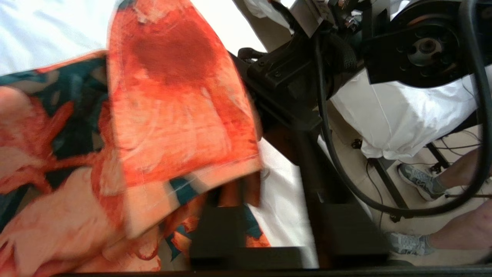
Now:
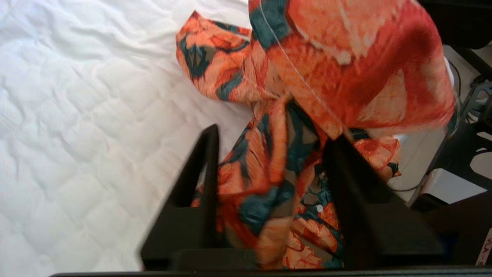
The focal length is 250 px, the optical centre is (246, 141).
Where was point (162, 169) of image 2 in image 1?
out of view
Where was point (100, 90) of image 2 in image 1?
out of view
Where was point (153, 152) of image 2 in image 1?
out of view
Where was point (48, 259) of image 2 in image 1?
out of view
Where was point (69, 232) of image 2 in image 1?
out of view
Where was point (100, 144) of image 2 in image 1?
out of view
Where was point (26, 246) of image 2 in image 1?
out of view
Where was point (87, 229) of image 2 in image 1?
out of view
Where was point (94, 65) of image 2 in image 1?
out of view
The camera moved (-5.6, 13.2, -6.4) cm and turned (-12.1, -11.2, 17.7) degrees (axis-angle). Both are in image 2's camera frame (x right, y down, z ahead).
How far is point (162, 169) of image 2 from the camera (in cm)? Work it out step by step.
Same point in image 1: out of view, so can't triangulate
Depth by eye ≈ 42.3 cm
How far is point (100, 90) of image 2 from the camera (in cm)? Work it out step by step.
Same point in image 1: out of view, so can't triangulate
Depth by eye ≈ 42.8 cm
